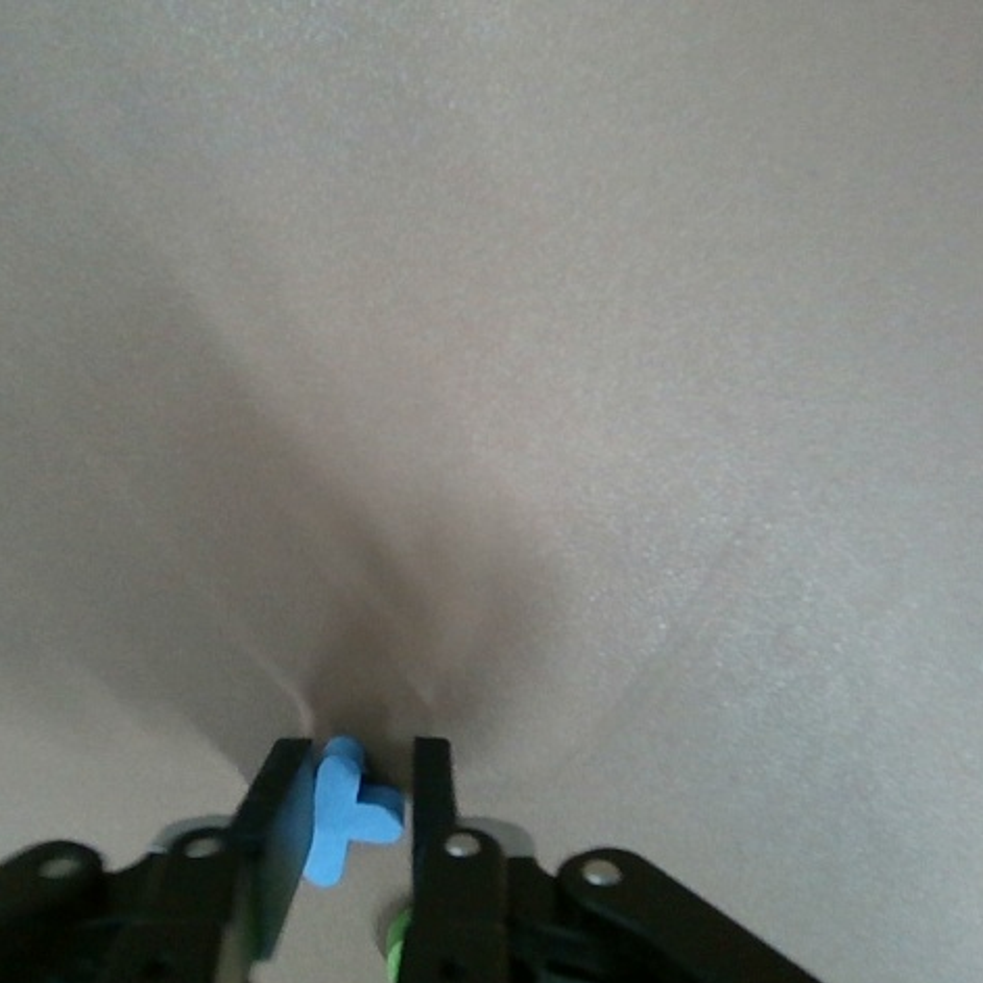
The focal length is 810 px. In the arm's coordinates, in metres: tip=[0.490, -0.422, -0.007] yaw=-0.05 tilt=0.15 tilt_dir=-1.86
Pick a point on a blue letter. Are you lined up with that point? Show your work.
Blue letter: pixel (351, 810)
Where the gripper would land: (354, 815)
Error right in the image ≈ 0.000 m
Error up in the image ≈ 0.006 m
Image right, in the arm's axes = (cos(yaw), sin(yaw)) = (cos(-0.05), sin(-0.05)) = (0.999, -0.050)
Image up, in the arm's axes = (-sin(yaw), cos(yaw)) = (0.050, 0.999)
Move = error right · image right + error up · image up = 0.000 · (0.999, -0.050) + 0.006 · (0.050, 0.999) = (0.000, 0.006) m
New position = tip + move = (0.490, -0.422) + (0.000, 0.006) = (0.490, -0.416) m
Distance to move = √(0.000² + 0.006²) = 0.006 m
Lined up (within 0.02 m)? 0.006 < 0.02, so yes
